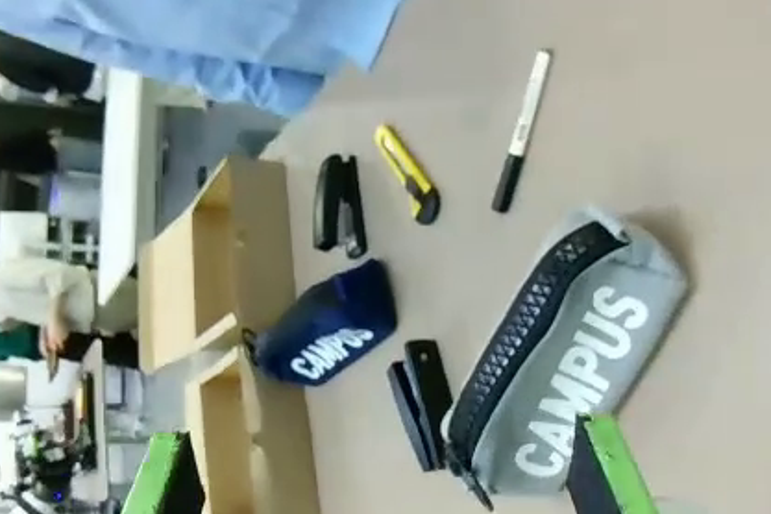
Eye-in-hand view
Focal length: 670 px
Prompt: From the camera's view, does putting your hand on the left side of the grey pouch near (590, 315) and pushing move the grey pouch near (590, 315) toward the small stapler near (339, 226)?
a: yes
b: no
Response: b

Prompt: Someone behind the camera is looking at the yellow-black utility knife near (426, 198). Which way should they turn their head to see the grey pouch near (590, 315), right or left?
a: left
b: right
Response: b

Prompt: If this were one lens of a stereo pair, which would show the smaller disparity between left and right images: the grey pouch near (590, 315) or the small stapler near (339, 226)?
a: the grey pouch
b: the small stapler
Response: b

